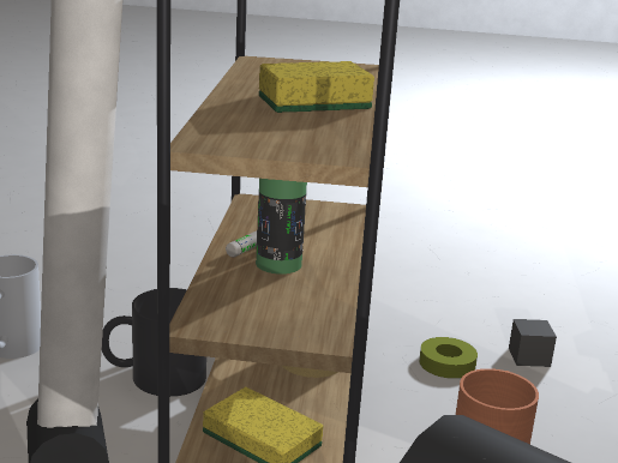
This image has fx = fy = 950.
Q: Give the depth of the cube at (532, 342) relative to the camera.
A: 46.7 inches
Q: Give the depth of the spot at (285, 158) relative to the camera.
A: 30.0 inches
Q: Give the depth of the sponge at (263, 430) relative to the camera.
A: 37.7 inches
Q: Give the depth of the spot at (180, 402) relative to the camera.
A: 42.0 inches
Q: Give the depth of the mug at (12, 305) relative to the camera.
A: 43.4 inches
Q: Give the depth of the spot at (148, 275) relative to the camera.
A: 53.8 inches
Q: Along the viewing direction, how far away is the spot at (311, 366)?
A: 32.5 inches
Q: What is the distance between the camera and the spot at (213, 394)?
A: 41.7 inches
